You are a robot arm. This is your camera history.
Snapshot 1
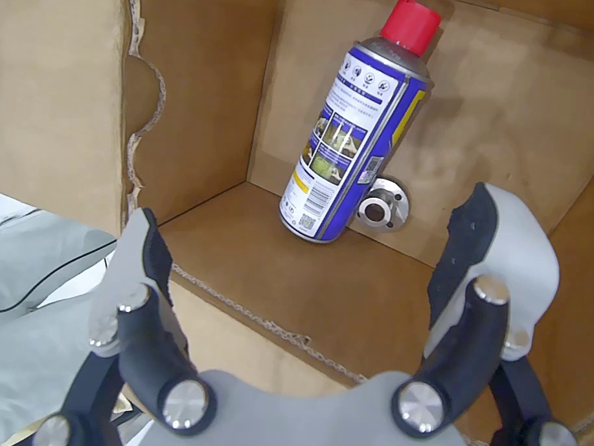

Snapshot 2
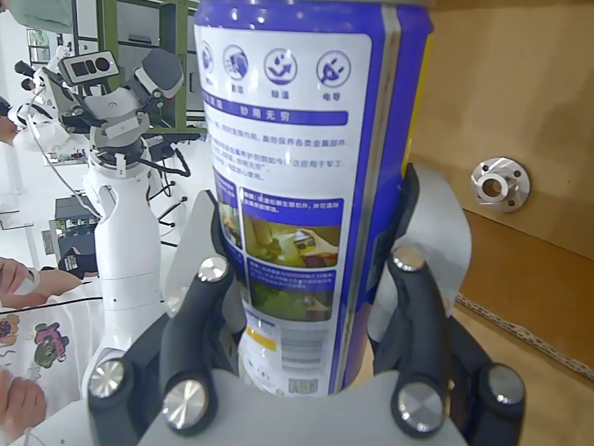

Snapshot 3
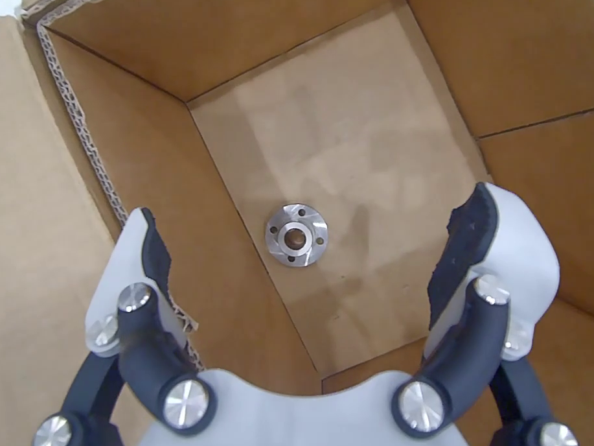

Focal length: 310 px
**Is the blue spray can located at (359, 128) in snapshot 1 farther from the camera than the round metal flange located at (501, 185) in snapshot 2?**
no

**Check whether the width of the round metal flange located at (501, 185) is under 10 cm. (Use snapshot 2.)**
yes

